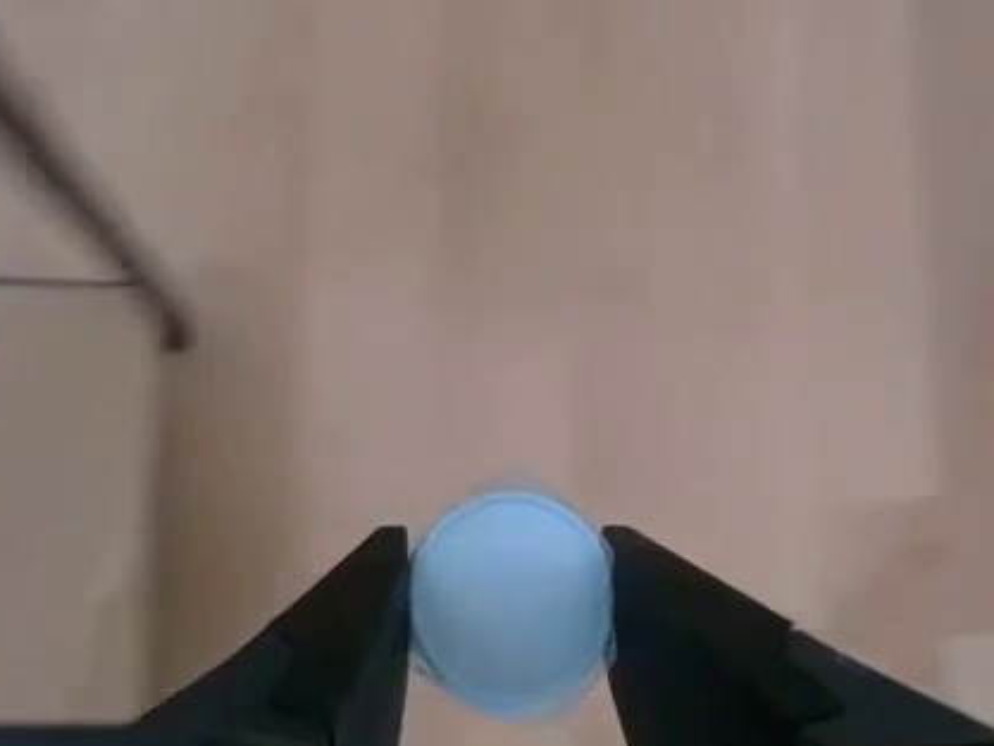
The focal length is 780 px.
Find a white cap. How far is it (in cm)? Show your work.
Pixel: (513, 558)
Edges: (511, 492), (511, 718)
Apparent span = 718 - 492 = 226 px
Actual span: about 2.7 cm
Depth = focal length * actual span / apparent span = 780 * 2.7 / 226 = 9.3 cm
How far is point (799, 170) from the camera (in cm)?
29.5
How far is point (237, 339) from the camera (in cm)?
26.7
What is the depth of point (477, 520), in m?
0.096
